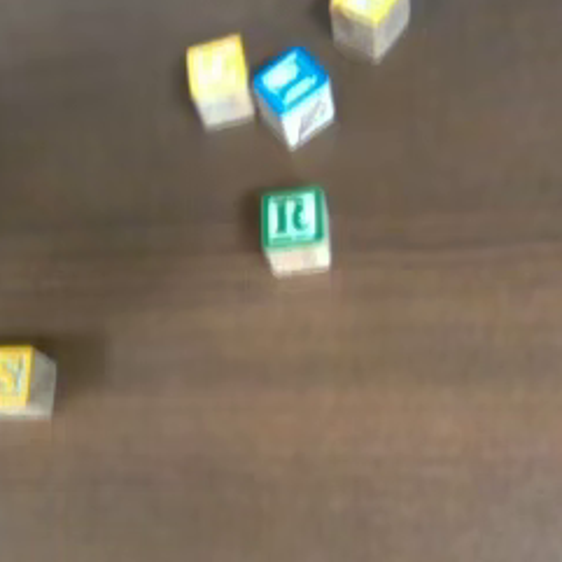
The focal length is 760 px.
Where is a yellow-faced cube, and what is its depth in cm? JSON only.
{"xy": [218, 57], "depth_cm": 40.8}
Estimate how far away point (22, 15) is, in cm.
49.8
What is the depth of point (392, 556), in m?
0.347
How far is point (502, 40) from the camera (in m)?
0.396
